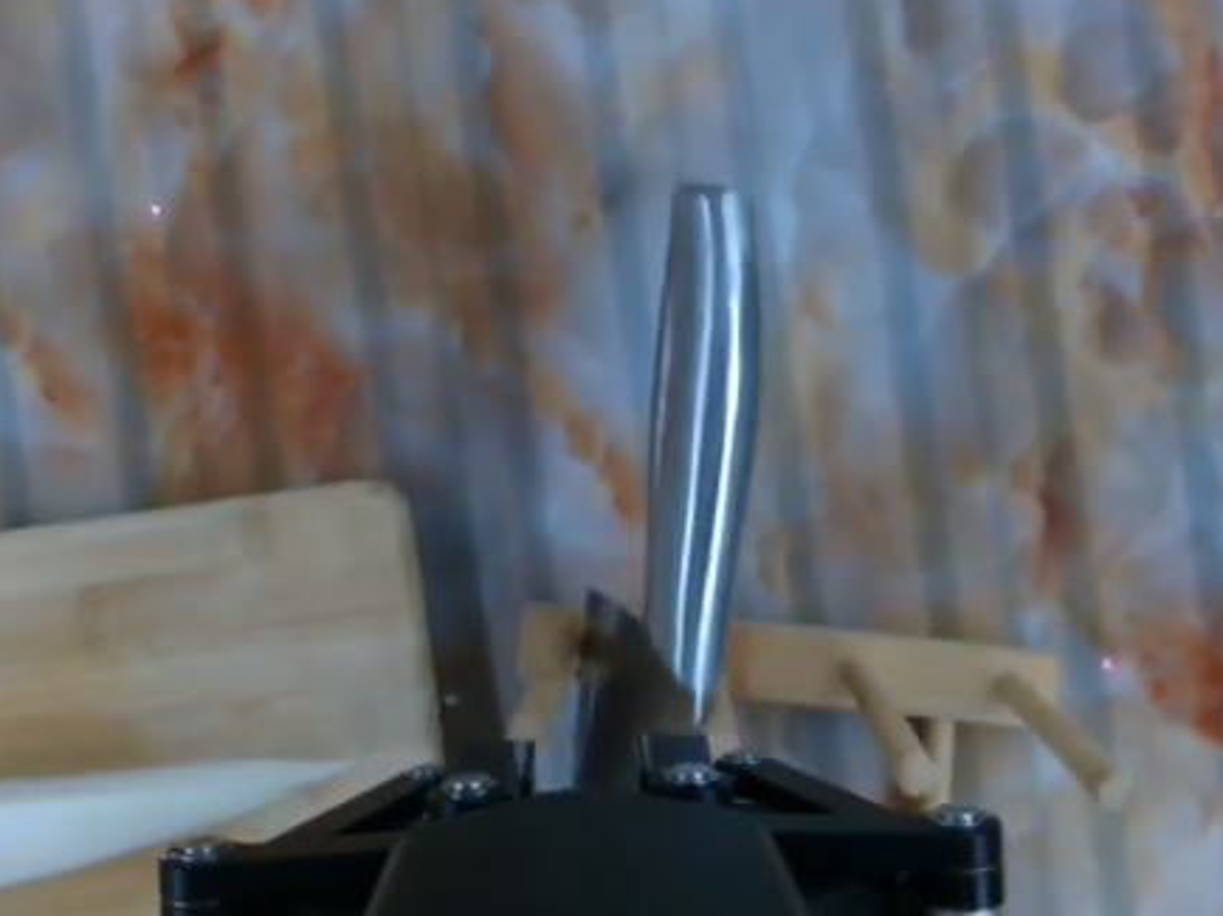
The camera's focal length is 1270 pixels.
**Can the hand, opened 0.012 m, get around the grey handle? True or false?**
False.

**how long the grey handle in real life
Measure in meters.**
Best guess, 0.118 m.

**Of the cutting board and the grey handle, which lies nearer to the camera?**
The grey handle sits closer.

